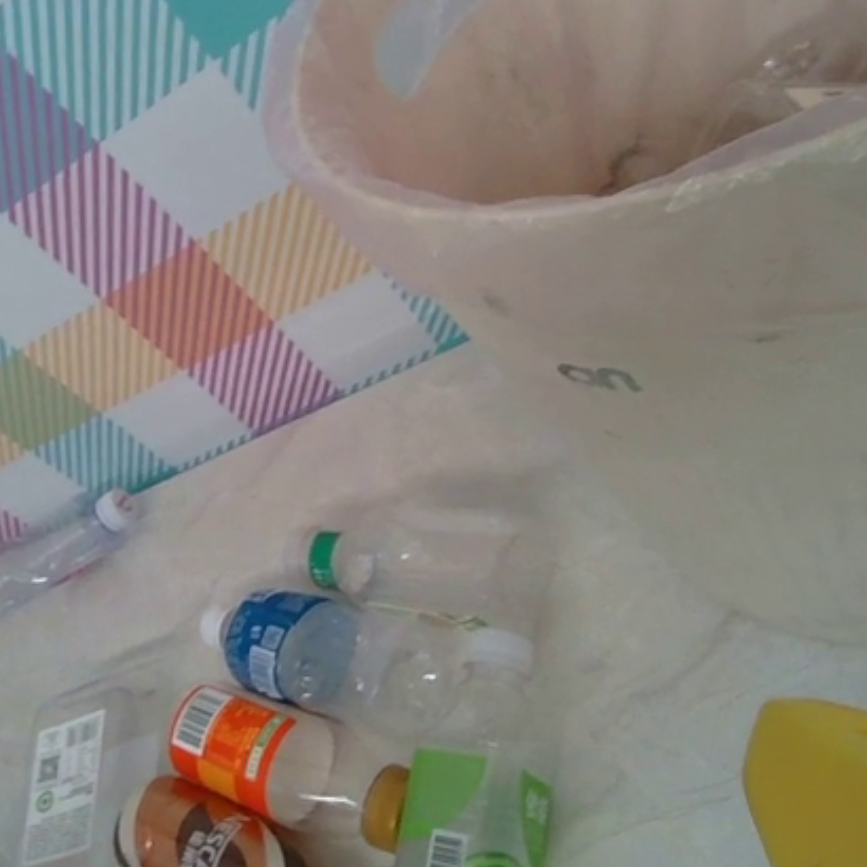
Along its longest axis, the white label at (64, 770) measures 8.1 centimetres.
